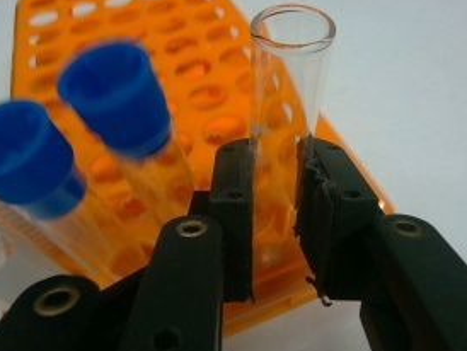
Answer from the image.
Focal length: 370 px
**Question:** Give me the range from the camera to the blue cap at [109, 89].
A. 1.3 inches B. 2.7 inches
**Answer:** B. 2.7 inches

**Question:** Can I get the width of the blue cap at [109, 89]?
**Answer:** 0.6 inches

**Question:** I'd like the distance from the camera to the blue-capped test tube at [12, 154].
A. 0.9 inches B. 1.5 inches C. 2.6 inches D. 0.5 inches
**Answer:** C. 2.6 inches

